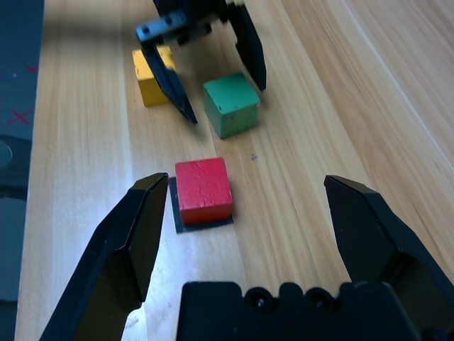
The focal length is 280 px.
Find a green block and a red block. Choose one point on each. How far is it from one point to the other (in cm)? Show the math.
Green block: pixel (232, 101), depth: about 26.0 cm
Red block: pixel (206, 199), depth: about 21.7 cm
Difference across the image: about 8.9 cm
Depth difference = 26.0 - 21.7 = 4.3 cm
Straight-line distance = sqrt(difference across the image^2 + depth difference^2) = sqrt(8.9^2 + 4.3^2) = 9.9 cm
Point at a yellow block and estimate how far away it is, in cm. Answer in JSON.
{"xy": [153, 96], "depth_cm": 28.6}
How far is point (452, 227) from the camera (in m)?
0.233
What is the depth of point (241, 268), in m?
0.224
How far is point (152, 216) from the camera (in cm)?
10.2
